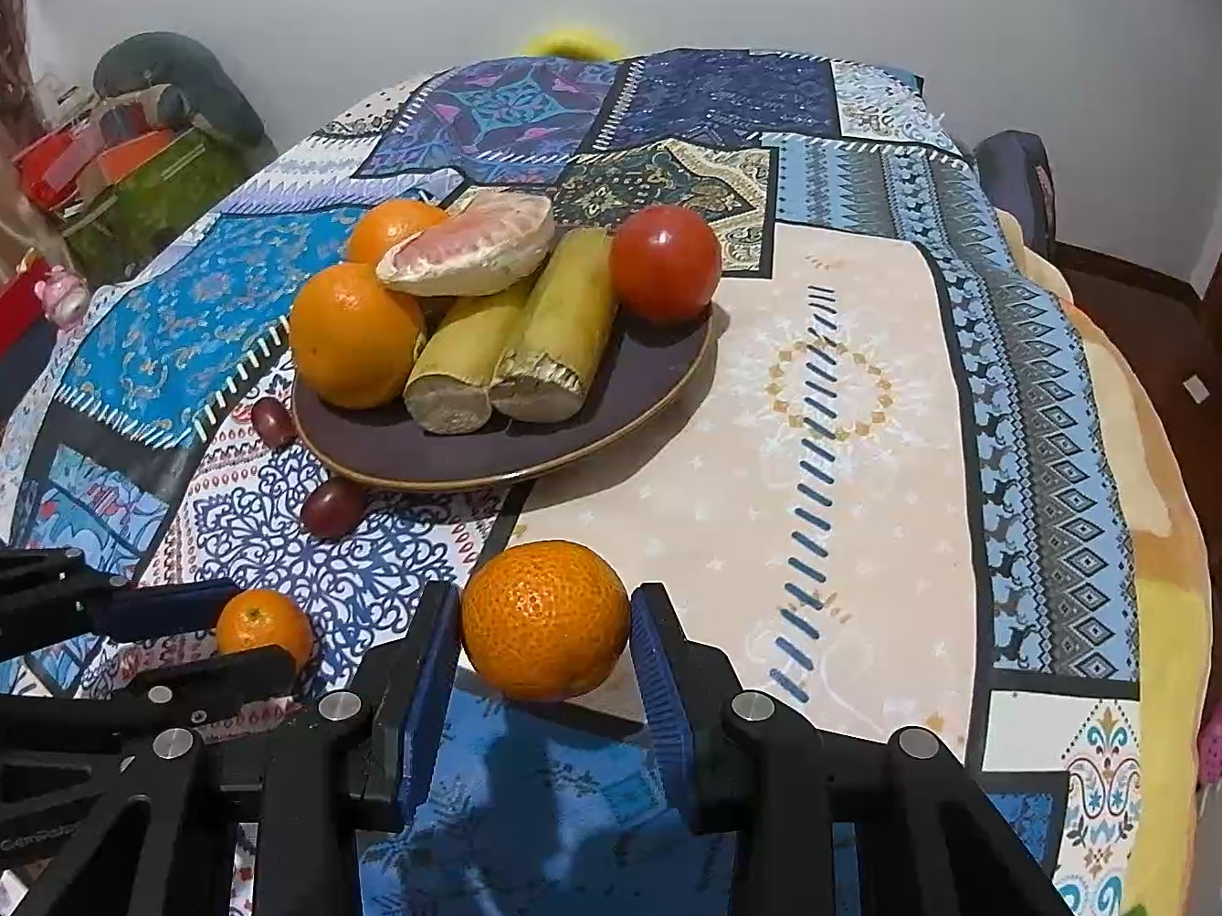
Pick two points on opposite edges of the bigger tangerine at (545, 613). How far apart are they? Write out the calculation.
Physical span ≈ 3.4 cm
Edge pixels: (545, 541), (545, 701)
Span in pixels = 701 - 541 = 160 px
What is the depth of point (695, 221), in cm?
20.9
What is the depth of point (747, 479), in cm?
19.4
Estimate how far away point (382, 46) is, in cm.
107.5
